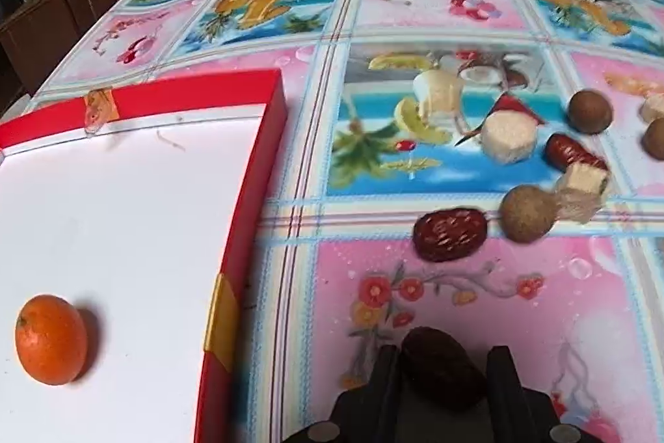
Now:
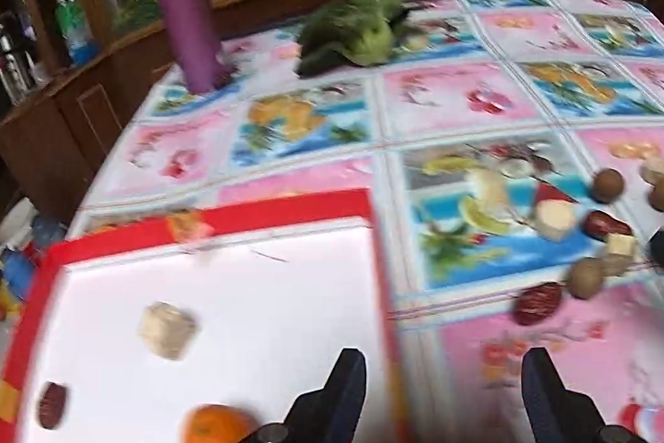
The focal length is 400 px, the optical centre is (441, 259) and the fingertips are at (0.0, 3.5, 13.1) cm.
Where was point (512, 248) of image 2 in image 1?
[443, 162]
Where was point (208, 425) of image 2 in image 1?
[27, 315]
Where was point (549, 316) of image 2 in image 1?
[464, 254]
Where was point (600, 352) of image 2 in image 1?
[525, 319]
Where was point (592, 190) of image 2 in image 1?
[568, 112]
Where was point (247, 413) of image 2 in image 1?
[89, 314]
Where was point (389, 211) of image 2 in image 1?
[312, 103]
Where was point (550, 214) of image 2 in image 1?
[503, 127]
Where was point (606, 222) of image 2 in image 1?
[573, 150]
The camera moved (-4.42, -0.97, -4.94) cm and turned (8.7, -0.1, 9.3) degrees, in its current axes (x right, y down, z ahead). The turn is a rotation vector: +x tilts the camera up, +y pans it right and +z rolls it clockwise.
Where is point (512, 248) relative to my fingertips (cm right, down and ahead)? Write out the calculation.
Match in image 1: (443, 162)
Lens distortion: small
Without the rotation = (443, 162) rotated by (-8.7, 0.1, -9.3) degrees = (433, 225)
Parallax in x = 433 - 512 = -79 px
Pixels from centre = 433 - 441 = -8 px
Depth = (focal length * move right - pixels from centre * move ahead) / parallax = (400 * (-4.42) - (-8) * (-4.94)) / (-79) = (-1768 - 39.52) / (-79) = -1807.52 / (-79) = 22.9 cm
Right of the camera = (x - centre x) * depth / focal length = (512 - 441) * 22.9 / 400 = 4.1 cm
Down from the camera = (y - centre y) * depth / focal length = (248 - 259) * 22.9 / 400 = -0.6 cm
From the fingertips = (right, down, depth) - fingertips = (4.1, -0.6, 22.9) - (0.0, 3.5, 13.1) = (4.1, -4.1, 9.8) cm
Between the fingers? no
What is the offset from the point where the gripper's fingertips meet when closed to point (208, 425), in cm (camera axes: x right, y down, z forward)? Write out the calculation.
Match in image 1: (27, 315)
Lens distortion: too large to triangulate
Depth by eye ~ 12.4 cm
Right of the camera ~ -8.9 cm
Down from the camera ~ 6.3 cm
From the fingertips = (right, down, depth) - fingertips = (-8.9, 6.3, 12.4) - (0.0, 3.5, 13.1) = (-8.9, 2.8, -0.7) cm
Between the fingers? no
